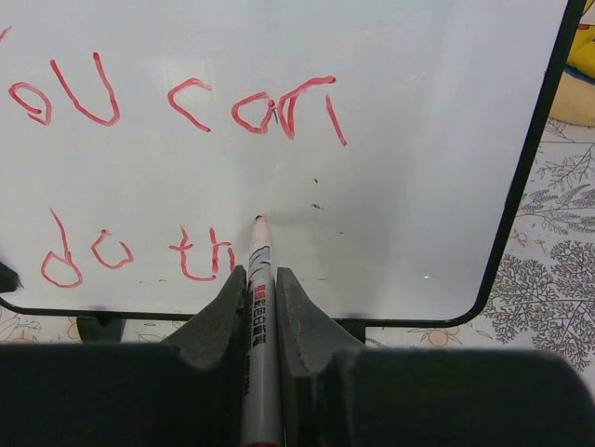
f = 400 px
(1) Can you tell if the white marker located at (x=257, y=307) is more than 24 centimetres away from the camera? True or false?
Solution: false
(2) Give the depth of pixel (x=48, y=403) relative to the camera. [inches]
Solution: 1 inch or so.
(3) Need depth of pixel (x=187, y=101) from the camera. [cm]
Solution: Close to 17 centimetres.
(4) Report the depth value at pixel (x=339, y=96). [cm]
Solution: Pixel (x=339, y=96) sits about 17 centimetres away.
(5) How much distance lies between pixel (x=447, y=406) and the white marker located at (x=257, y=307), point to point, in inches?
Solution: My estimate is 4 inches.
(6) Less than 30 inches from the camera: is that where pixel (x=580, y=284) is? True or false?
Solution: true
